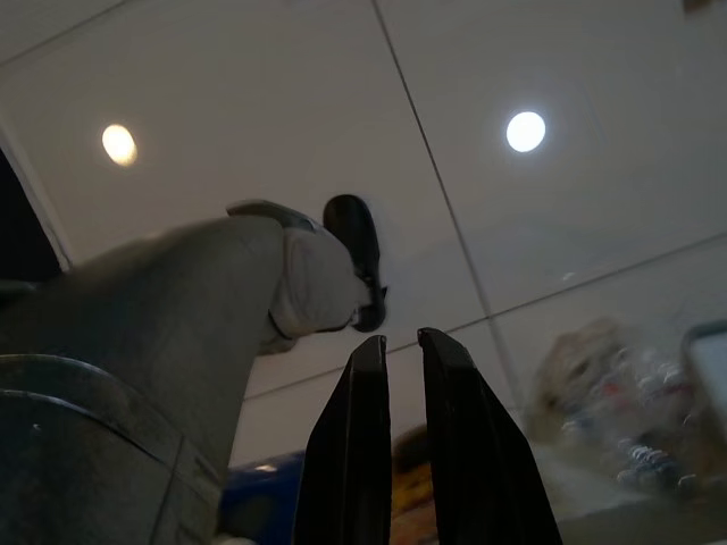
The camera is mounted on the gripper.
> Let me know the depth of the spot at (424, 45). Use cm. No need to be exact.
58 cm
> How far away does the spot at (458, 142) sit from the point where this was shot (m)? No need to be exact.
0.60 m
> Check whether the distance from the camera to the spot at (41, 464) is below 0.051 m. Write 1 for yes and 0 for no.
0
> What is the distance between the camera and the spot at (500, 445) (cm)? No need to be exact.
7 cm
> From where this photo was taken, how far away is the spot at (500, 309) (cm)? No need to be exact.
61 cm
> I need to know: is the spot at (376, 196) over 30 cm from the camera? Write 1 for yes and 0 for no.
1
